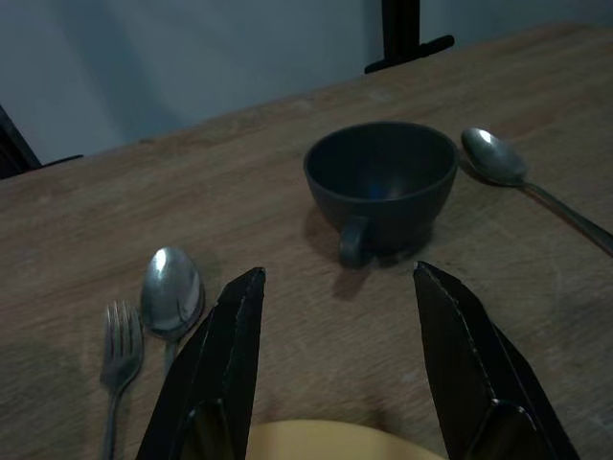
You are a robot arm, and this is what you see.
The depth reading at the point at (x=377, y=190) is 28.1 centimetres.
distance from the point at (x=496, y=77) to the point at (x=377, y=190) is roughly 29.4 centimetres
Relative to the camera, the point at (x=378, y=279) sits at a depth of 24.6 centimetres.
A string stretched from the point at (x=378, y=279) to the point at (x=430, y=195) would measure 6.6 centimetres.
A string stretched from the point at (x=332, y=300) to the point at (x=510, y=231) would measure 13.2 centimetres.
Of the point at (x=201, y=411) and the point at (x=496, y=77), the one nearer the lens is the point at (x=201, y=411).
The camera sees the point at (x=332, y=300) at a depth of 23.8 centimetres.
